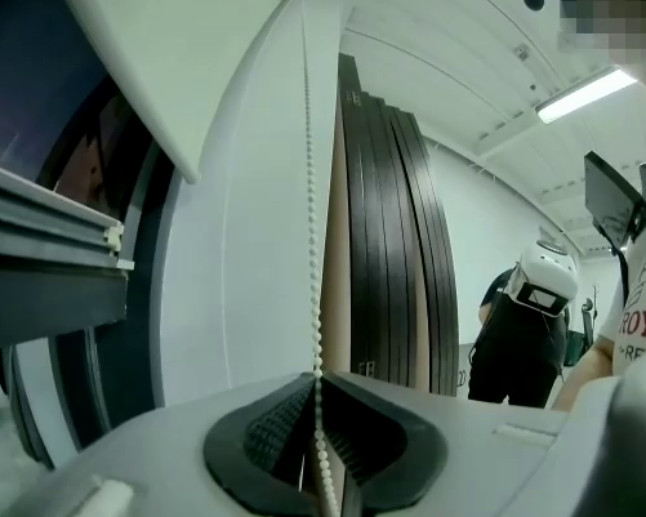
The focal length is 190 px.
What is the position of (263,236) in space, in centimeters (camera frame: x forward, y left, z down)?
(28.5, 8.9, -3.4)

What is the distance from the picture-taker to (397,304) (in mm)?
453

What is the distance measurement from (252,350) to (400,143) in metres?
0.725

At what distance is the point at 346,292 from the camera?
0.368 metres

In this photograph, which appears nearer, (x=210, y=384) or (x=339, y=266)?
(x=210, y=384)

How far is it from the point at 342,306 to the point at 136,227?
14.10 inches

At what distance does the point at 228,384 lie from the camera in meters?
0.237

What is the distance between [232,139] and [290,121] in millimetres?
111

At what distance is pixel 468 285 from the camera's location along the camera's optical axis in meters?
1.678

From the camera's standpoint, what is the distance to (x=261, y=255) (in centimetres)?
28.0

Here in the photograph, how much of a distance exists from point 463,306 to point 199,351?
2095 millimetres

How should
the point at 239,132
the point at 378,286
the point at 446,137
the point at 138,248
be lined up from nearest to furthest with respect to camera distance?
the point at 138,248, the point at 239,132, the point at 378,286, the point at 446,137

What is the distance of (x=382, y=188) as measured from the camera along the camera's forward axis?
21.37 inches

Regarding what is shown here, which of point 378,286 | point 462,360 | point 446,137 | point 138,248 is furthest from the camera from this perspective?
point 446,137

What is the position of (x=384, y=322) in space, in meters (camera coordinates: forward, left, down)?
(0.407, -0.139, 0.141)

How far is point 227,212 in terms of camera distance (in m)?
0.277

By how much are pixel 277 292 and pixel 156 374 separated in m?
0.229

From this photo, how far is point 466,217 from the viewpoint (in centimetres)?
182.4

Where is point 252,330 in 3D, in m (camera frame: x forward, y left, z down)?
(0.261, 0.104, 0.105)

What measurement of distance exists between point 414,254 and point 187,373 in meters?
0.595

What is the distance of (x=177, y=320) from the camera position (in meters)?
0.235

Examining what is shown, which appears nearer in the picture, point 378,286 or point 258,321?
point 258,321
